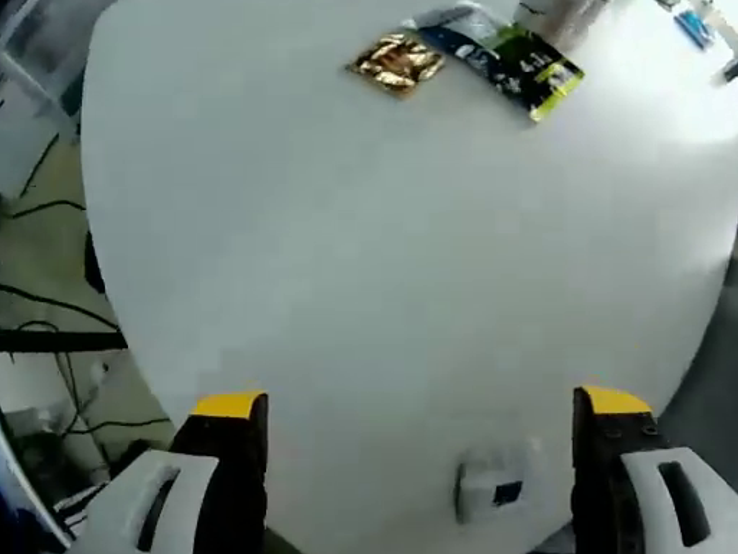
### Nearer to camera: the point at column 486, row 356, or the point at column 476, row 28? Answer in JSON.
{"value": "point at column 486, row 356"}

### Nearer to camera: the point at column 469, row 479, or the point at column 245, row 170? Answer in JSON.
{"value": "point at column 469, row 479"}

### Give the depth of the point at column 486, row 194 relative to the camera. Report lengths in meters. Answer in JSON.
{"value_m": 0.189}

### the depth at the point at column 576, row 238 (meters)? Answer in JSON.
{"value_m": 0.183}

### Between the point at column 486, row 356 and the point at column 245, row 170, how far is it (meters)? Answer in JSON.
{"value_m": 0.206}

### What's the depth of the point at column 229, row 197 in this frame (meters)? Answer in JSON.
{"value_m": 0.195}

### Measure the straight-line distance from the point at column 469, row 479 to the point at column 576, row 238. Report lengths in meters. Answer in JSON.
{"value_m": 0.189}

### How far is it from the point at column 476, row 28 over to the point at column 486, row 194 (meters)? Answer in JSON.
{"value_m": 0.187}

